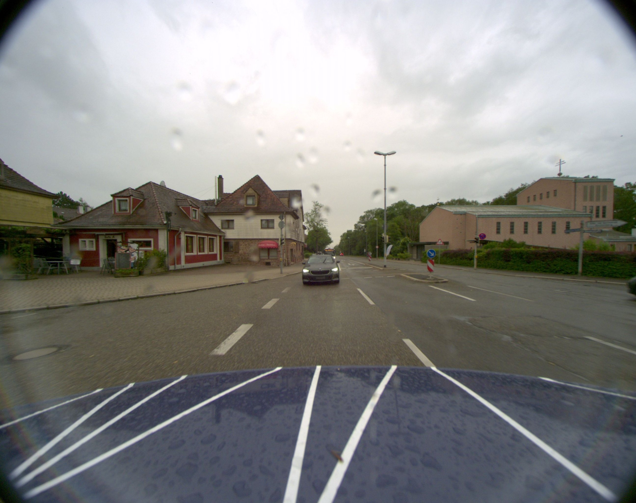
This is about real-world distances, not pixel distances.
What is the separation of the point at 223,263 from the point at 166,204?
27.7 feet

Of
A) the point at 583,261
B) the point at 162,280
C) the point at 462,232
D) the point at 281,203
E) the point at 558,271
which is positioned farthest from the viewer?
the point at 462,232

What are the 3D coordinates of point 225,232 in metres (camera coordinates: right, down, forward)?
(-10.71, -2.48, 25.54)

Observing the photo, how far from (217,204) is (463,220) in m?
44.7

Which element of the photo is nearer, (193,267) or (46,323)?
(46,323)

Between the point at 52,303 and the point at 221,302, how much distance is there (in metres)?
5.64

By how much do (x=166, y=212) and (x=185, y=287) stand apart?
7154mm

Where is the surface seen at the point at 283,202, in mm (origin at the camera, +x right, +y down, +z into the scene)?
(-4253, -5963, 26139)

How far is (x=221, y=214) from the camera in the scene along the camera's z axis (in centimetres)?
2535

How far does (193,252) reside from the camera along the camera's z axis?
20.2 metres

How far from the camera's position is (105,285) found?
1115 cm

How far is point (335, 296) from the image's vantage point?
28.8ft

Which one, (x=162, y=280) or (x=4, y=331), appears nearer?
(x=4, y=331)

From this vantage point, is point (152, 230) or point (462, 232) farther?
point (462, 232)

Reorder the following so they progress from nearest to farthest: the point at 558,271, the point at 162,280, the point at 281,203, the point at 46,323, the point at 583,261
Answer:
1. the point at 46,323
2. the point at 162,280
3. the point at 583,261
4. the point at 558,271
5. the point at 281,203

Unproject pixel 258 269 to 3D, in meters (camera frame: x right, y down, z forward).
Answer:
(-5.80, 1.46, 21.20)

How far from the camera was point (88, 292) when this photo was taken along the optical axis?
9.55m

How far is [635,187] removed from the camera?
1869 inches

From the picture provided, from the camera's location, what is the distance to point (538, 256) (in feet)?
53.3

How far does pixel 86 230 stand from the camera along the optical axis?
16141 millimetres

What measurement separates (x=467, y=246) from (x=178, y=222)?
48459 mm

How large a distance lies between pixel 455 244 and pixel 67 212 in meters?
76.0

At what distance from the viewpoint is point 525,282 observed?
12.9 metres
